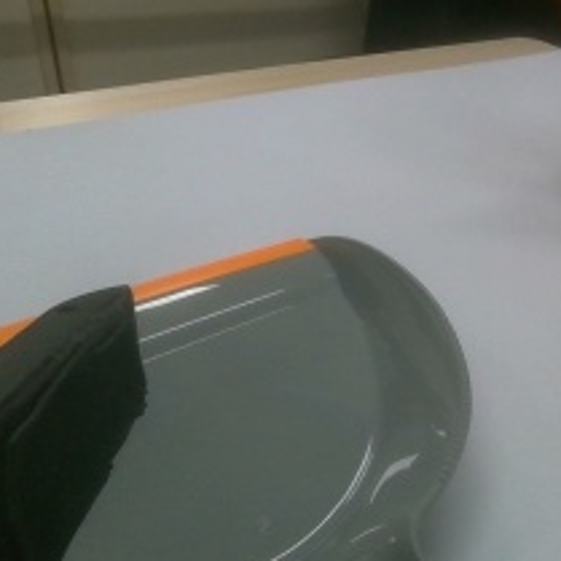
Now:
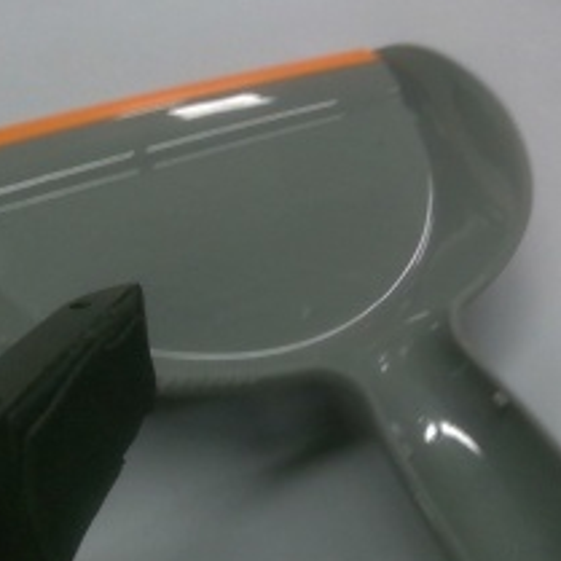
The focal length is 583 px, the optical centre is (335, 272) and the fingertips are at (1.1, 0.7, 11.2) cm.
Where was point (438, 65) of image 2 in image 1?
[365, 253]
